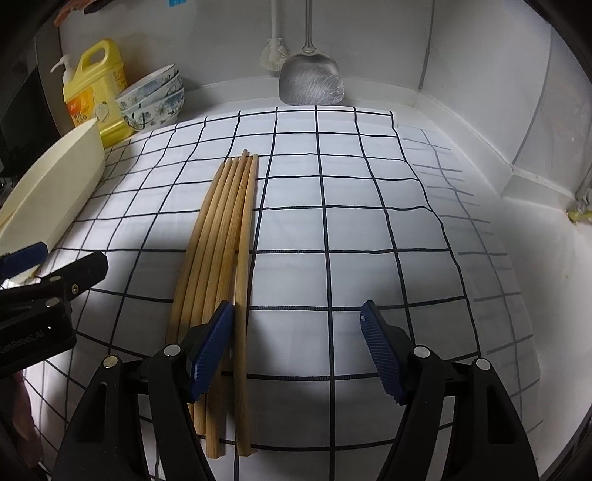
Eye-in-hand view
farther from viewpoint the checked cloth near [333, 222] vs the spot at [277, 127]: The spot at [277, 127]
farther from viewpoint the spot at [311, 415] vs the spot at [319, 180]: The spot at [319, 180]
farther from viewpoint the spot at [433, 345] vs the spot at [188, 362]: The spot at [433, 345]
